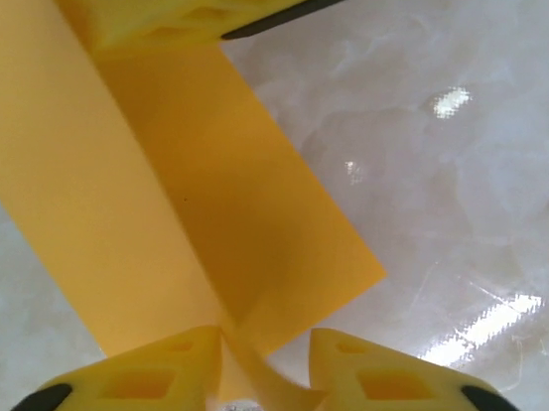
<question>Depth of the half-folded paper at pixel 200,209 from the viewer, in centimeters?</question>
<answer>I'd say 13.0 centimeters.</answer>
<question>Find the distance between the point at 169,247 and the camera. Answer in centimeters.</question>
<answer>The point at 169,247 sits about 13.0 centimeters away.</answer>
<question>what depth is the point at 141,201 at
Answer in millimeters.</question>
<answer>It's roughly 131 millimeters from the lens.</answer>
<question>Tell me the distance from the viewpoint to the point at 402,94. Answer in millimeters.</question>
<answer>I'd estimate 125 millimeters.</answer>
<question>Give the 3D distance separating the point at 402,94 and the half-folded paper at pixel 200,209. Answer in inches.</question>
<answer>3.0 inches or so.</answer>
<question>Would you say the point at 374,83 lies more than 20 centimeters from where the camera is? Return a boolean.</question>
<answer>False</answer>
